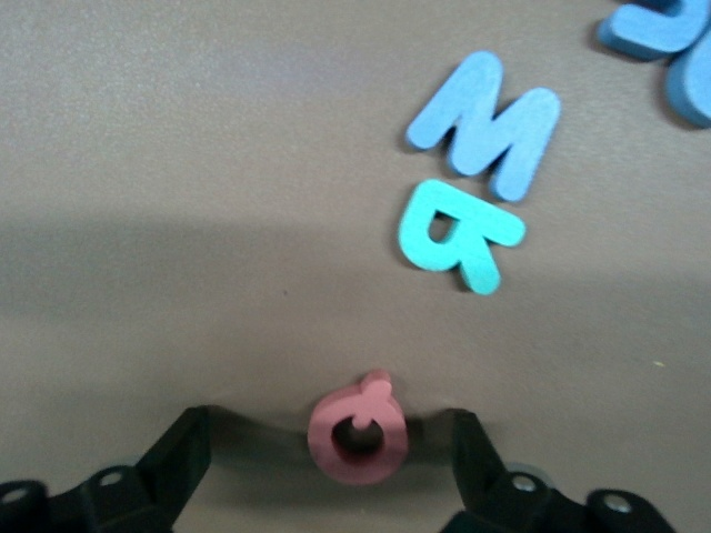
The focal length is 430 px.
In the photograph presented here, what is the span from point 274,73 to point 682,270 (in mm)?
139

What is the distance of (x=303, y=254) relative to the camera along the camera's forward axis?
0.135 meters

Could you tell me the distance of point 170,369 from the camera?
0.466 feet

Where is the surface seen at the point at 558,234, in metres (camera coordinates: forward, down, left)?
(0.133, -0.011, -0.062)

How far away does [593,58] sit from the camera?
0.123 m

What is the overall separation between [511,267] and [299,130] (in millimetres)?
77

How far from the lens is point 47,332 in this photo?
0.459ft

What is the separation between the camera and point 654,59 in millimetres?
122

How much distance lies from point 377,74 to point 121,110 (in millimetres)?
77

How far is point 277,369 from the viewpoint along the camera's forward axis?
0.465 ft

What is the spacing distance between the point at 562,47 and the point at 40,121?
0.156m

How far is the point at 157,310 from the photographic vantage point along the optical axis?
5.44 inches

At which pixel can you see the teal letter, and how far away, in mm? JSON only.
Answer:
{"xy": [456, 235], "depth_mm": 125}

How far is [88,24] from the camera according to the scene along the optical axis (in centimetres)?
12.3

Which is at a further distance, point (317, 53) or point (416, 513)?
point (416, 513)

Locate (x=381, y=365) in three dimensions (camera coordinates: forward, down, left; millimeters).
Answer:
(141, 31, -7)
